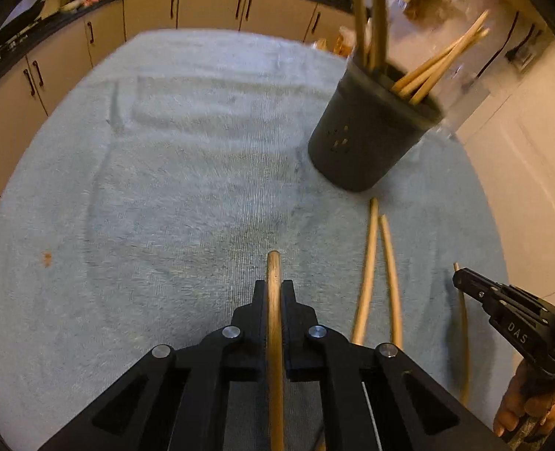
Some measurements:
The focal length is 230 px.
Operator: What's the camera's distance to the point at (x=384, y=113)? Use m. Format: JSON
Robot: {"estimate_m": 0.117}
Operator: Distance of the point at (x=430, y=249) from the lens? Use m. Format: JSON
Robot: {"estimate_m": 0.192}
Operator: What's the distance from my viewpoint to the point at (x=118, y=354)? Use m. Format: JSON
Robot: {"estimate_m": 0.095}
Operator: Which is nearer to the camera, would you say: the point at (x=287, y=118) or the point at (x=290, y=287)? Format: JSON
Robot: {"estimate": "point at (x=290, y=287)"}
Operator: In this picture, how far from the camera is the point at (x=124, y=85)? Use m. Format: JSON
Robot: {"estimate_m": 0.186}
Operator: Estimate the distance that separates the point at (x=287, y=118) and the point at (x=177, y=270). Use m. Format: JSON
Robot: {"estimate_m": 0.176}
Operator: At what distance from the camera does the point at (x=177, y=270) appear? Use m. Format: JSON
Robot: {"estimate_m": 0.129}
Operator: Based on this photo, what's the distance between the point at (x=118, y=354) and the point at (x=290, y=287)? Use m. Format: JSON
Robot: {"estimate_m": 0.114}
